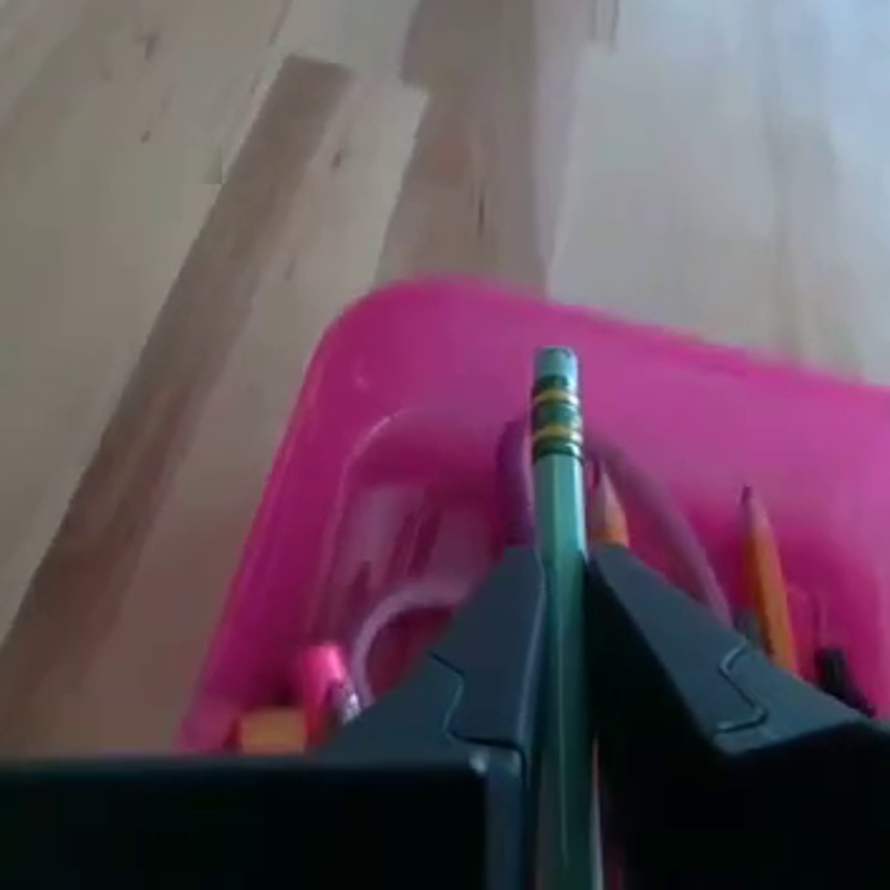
**Question:** how far is the green pencil at column 555, row 424 in front of gripper along the direction its pointing
**Answer:** 1.1 cm.

**Question:** Tell me whether the hand should shift up or down, as the wrist camera sees it, to point at the green pencil at column 555, row 424.
1: up
2: down
**Answer:** 1

